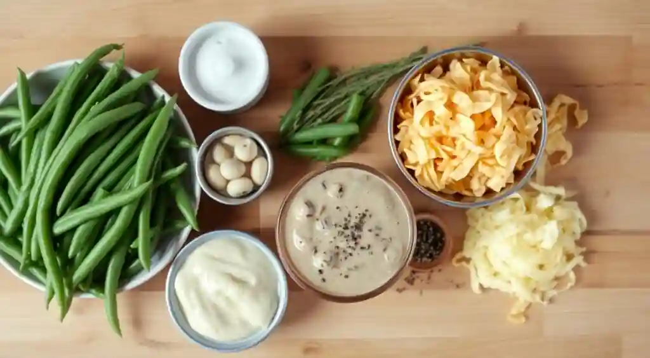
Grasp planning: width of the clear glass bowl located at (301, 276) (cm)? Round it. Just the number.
9
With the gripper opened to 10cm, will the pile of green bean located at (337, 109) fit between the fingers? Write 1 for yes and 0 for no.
1
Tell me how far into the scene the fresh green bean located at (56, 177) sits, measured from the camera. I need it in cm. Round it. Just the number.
67
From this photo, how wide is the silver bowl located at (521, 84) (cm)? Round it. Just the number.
10
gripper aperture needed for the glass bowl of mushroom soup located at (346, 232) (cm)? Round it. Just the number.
9
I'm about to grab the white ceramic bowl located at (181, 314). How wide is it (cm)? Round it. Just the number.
8
